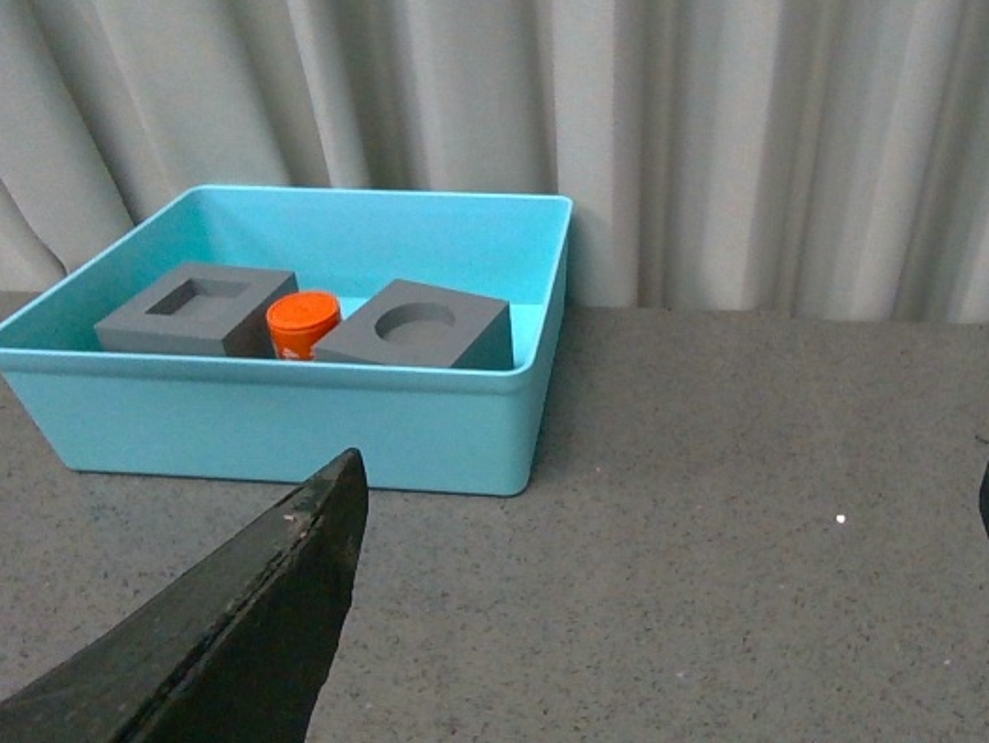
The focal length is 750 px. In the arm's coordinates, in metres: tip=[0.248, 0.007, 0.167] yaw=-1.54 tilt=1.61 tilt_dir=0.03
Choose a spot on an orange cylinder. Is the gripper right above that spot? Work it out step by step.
Orange cylinder: at (301, 318)
Where the gripper would land: below the picture
Error right in the picture ≈ -0.201 m
Error up in the picture ≈ 0.335 m
Picture right, in the arm's axes = (cos(yaw), sin(yaw)) = (cos(-1.54), sin(-1.54)) = (0.031, -1.000)
Picture up, in the arm's axes = (-sin(yaw), cos(yaw)) = (1.000, 0.031)
Move = error right × picture right + error up × picture up = -0.201 × (0.031, -1.000) + 0.335 × (1.000, 0.031) = (0.329, 0.211) m
Target = tip + move = (0.248, 0.007) + (0.329, 0.211) = (0.577, 0.218) m
Length of the move = √(0.329² + 0.211²) = 0.391 m
Lined up (within 0.02 m)? 0.391 ≥ 0.02, so no
